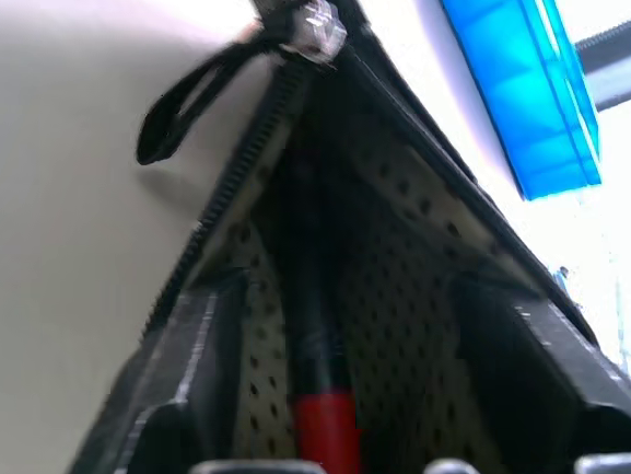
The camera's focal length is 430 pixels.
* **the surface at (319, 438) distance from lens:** 0.09 m
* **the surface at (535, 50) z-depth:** 0.39 m
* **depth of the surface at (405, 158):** 0.08 m
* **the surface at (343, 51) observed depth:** 0.07 m
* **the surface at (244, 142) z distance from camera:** 0.08 m
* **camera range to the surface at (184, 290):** 0.07 m
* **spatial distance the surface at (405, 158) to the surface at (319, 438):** 0.06 m
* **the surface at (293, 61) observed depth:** 0.07 m
